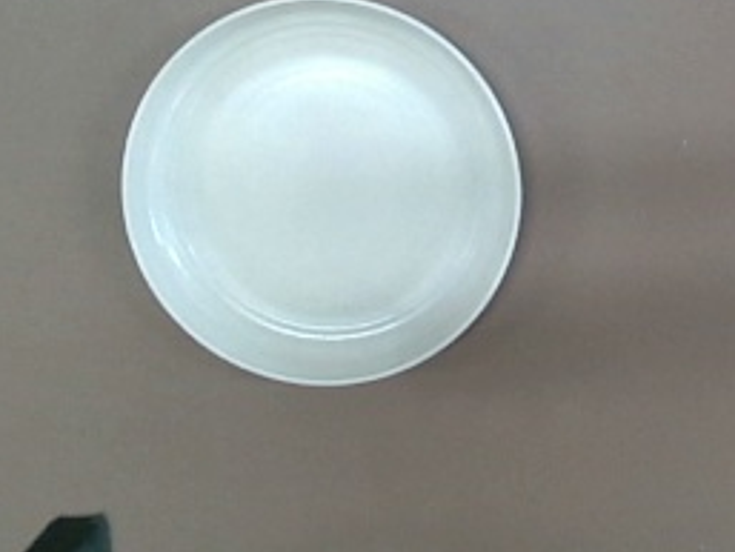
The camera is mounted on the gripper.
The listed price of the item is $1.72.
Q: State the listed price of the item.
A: $1.72
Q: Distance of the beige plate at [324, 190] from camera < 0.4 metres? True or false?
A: false
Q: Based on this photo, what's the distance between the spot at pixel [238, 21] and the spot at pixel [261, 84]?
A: Approximately 0.037 metres.
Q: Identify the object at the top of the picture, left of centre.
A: It is a round, pale, glossy plate.
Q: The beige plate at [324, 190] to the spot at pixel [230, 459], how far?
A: Straight line: 0.158 metres.
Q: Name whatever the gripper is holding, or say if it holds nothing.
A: Nothing visible
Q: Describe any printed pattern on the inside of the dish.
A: None, it's plain
